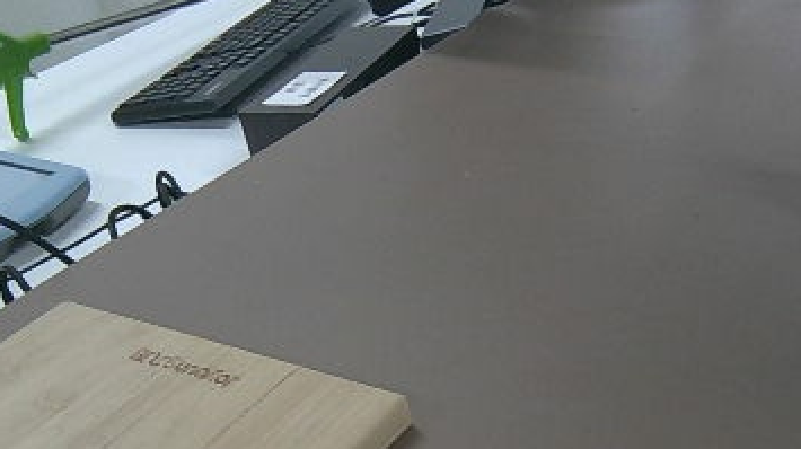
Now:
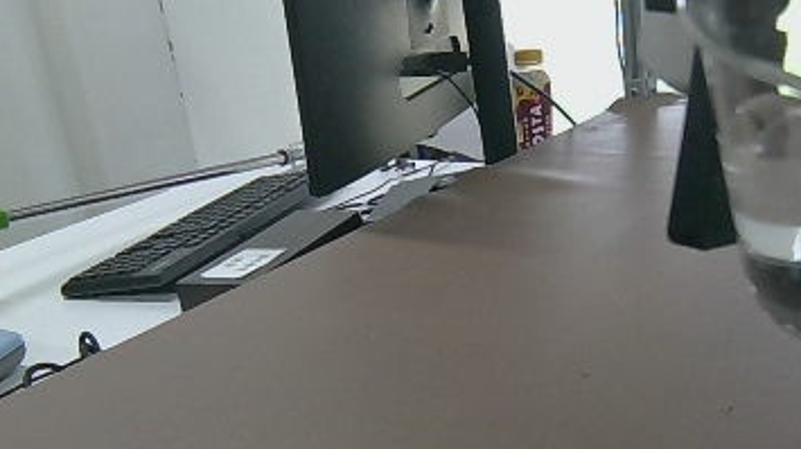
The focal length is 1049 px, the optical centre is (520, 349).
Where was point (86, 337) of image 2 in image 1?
[163, 177]
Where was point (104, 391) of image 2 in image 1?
[200, 240]
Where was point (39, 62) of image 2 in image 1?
out of view
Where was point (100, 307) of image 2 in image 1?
[156, 136]
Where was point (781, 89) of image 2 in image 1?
out of view
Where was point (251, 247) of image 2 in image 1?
[309, 69]
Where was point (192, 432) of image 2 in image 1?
[301, 283]
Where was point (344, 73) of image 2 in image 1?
out of view
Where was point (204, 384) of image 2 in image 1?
[301, 230]
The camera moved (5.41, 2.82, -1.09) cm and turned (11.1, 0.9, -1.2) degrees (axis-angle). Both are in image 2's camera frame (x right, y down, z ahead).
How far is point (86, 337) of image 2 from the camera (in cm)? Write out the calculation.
Match in image 1: (163, 177)
Lens distortion: small
Without the rotation = (163, 177) rotated by (-11.1, -0.9, 1.2) degrees = (151, 374)
Shift in x = 151 - 86 = 65 px
Pixels from centre = 151 - 520 = -369 px
Depth = (focal length × move right - pixels from centre × move ahead) / shift = (1049 × 5.41 - (-369) × (-1.09)) / 65 = (5675.09 - 402.21) / 65 = 5272.88 / 65 = 81.1 cm
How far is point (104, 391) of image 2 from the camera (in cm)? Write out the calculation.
Match in image 1: (200, 240)
Lens distortion: small
Without the rotation = (200, 240) rotated by (-11.1, -0.9, 1.2) degrees = (183, 437)
Shift in x = 183 - 104 = 79 px
Pixels from centre = 183 - 520 = -337 px
Depth = (focal length × move right - pixels from centre × move ahead) / shift = (1049 × 5.41 - (-337) × (-1.09)) / 79 = (5675.09 - 367.33) / 79 = 5307.76 / 79 = 67.2 cm
